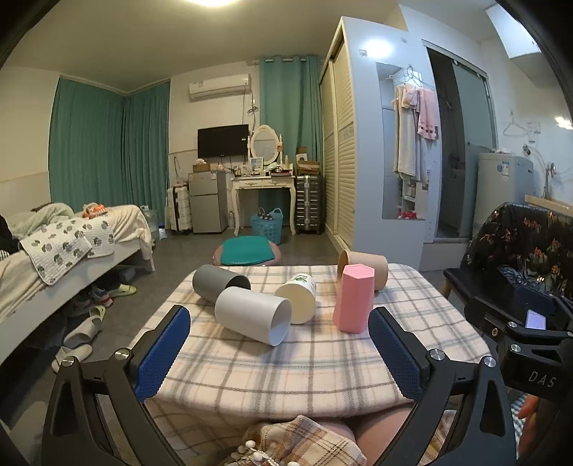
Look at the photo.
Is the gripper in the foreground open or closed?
It is open.
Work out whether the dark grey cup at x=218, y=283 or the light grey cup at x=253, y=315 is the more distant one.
The dark grey cup.
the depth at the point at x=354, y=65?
108.4 cm.
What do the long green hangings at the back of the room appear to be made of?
They appear to be made of fabric.
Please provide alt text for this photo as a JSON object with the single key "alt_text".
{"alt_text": "A two-fingered black gripper in front of a table with a checked cloth and several cups, in a room with a bed, green curtains and a wardrobe."}
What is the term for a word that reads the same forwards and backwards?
Such a word is called a palindrome.
